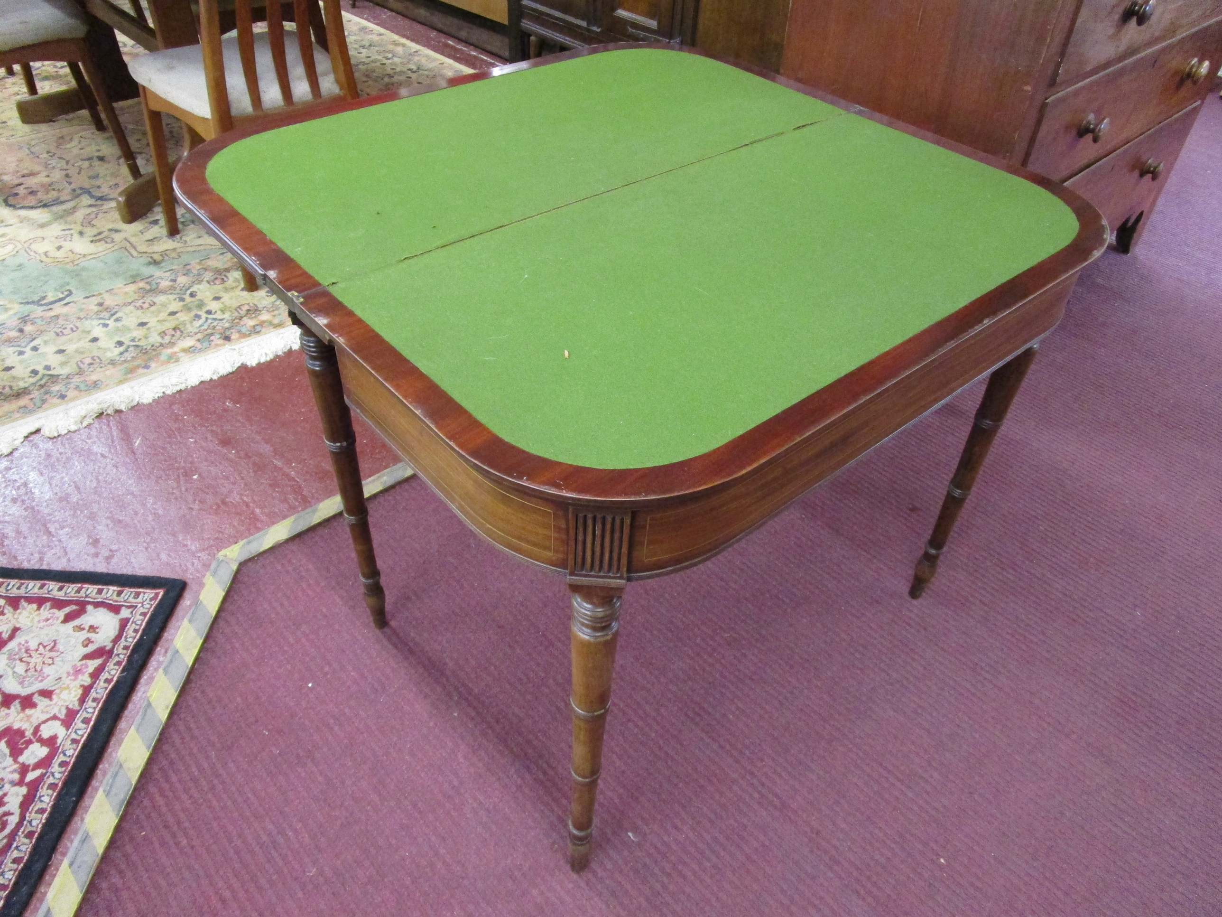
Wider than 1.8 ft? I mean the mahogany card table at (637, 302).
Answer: yes
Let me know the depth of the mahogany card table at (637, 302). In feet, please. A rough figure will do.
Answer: 4
